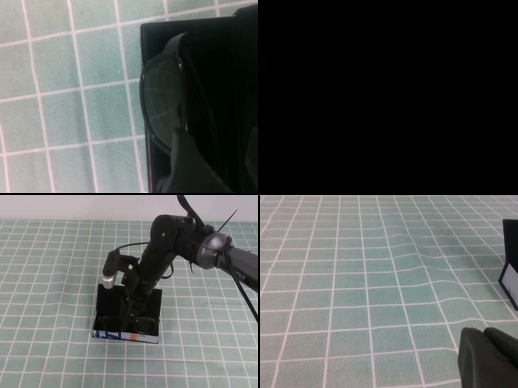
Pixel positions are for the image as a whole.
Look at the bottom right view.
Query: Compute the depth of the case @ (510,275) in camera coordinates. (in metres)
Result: 0.341m.
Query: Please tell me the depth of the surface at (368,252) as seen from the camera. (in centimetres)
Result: 43.4cm.
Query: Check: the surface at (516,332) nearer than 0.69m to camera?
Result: Yes.
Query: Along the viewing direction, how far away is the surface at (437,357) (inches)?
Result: 10.6in.
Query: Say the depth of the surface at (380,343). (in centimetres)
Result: 28.2cm.
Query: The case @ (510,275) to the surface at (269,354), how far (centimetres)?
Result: 32.2cm.
